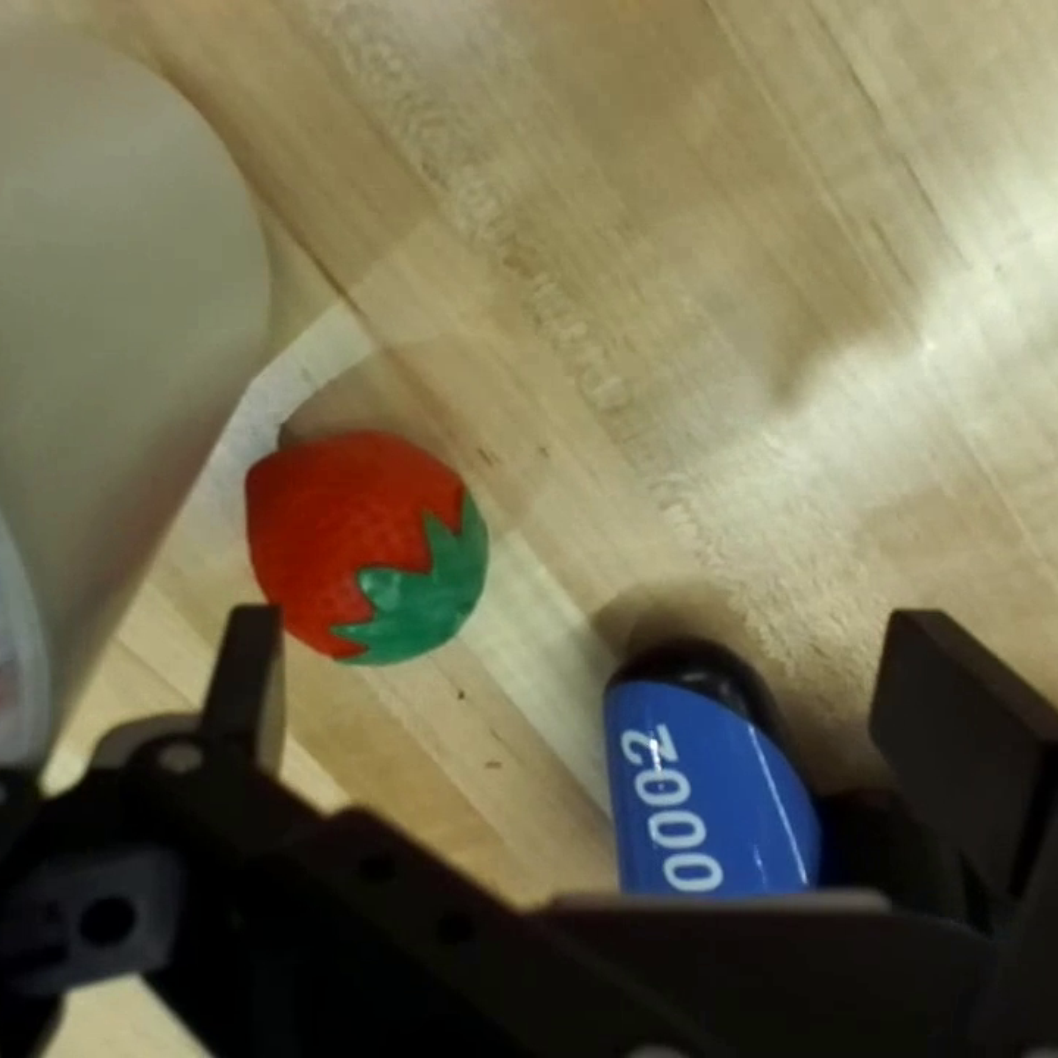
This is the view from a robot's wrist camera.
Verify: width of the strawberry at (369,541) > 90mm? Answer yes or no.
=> no
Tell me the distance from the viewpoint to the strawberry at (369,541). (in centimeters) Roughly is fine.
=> 19
